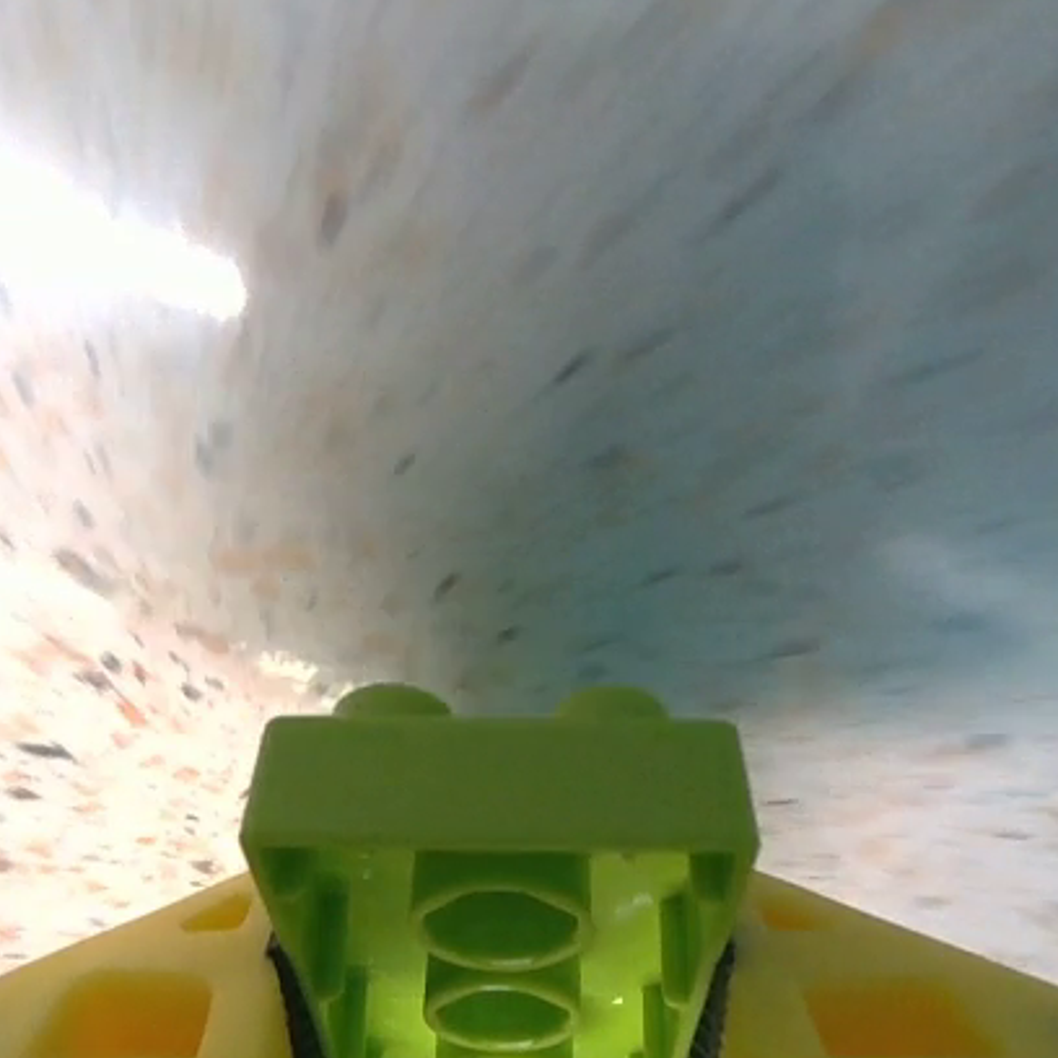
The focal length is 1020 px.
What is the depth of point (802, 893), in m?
0.083
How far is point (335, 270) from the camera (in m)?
0.078
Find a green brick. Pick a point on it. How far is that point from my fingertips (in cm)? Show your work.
Where the fingertips would meet: pixel (506, 924), depth ≈ 9.3 cm
Green brick: pixel (501, 898), depth ≈ 7.6 cm
Forward = object depth − fingertip depth = 7.6 − 9.3 = -1.7 cm
Right of the fingertips ≈ -0.1 cm
Down from the fingertips ≈ -0.8 cm
Distance = √(forward² + right² + down²) = √((-1.7)² + (-0.1)² + (-0.8)²) = 1.9 cm
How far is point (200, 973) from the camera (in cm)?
7.0
